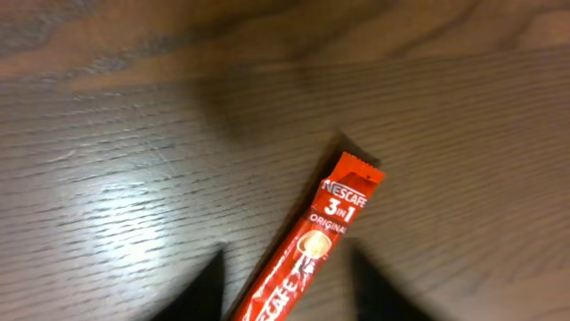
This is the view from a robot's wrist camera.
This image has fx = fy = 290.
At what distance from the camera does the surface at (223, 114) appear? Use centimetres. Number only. 13.2
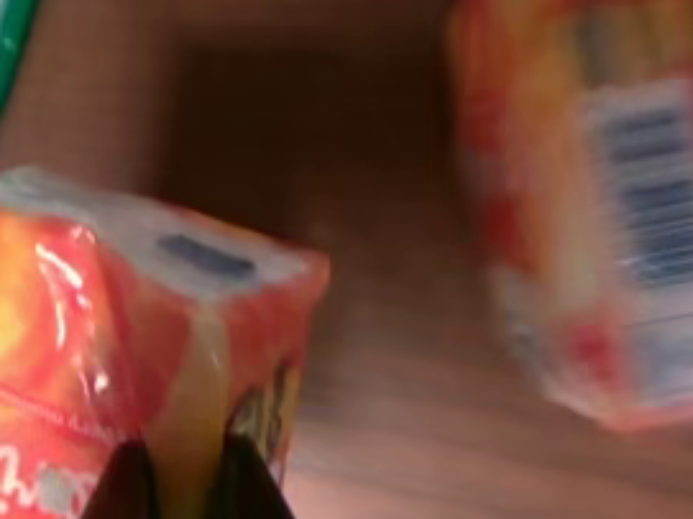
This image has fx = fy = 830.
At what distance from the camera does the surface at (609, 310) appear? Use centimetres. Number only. 13.2
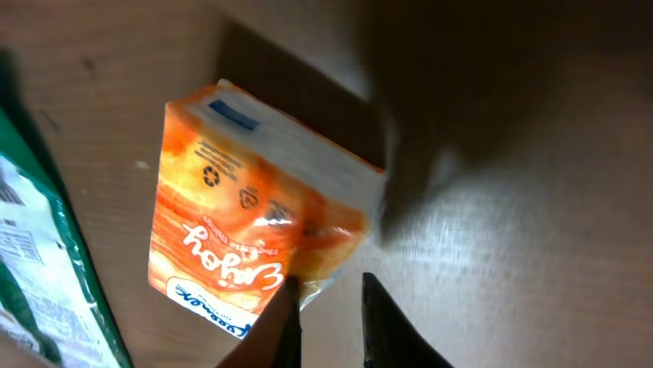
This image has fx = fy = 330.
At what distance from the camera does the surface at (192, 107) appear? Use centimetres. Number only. 7.7
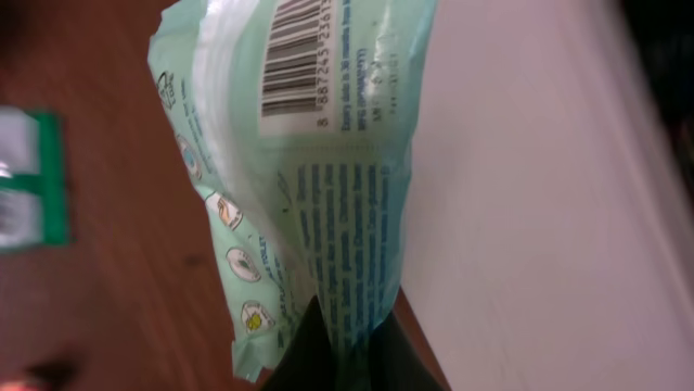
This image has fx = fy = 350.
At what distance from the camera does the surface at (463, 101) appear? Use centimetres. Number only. 45.6
